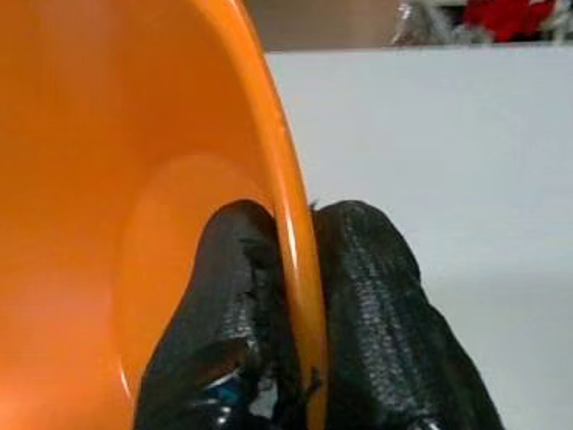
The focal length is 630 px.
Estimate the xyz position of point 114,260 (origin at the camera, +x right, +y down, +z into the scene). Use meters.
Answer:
(-0.049, 0.013, 0.176)

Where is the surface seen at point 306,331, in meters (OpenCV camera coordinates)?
(0.002, 0.013, 0.070)

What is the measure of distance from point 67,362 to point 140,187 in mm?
62

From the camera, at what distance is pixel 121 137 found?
152 mm

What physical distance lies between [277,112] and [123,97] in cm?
7.4

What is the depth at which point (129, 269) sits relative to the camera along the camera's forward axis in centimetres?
17.2

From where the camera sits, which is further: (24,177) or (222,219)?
(24,177)

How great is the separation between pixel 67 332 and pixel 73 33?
9.3 centimetres

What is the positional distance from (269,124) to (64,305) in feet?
0.43

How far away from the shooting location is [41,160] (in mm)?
167

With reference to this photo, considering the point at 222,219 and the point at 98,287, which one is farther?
the point at 98,287

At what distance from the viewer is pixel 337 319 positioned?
69mm

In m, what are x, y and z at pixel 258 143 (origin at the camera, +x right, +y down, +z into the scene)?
(-0.004, -0.009, 0.077)

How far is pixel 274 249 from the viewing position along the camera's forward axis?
7.6cm

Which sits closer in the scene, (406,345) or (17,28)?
(406,345)

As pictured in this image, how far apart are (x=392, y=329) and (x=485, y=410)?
0.037ft

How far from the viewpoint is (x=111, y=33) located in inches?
4.95

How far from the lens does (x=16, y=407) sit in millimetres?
185

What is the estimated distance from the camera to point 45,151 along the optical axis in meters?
0.17

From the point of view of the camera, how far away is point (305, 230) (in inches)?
2.90

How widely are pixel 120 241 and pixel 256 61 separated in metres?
0.11
